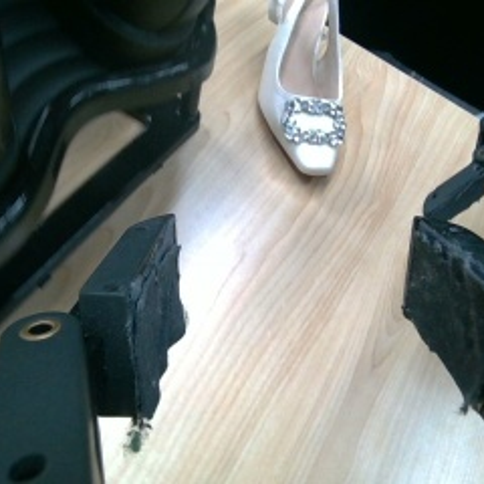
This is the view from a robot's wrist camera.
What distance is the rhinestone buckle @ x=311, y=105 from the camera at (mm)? 385 millimeters
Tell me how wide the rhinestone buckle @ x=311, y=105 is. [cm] 5.6 centimeters
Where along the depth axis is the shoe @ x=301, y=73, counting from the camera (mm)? 436 millimeters
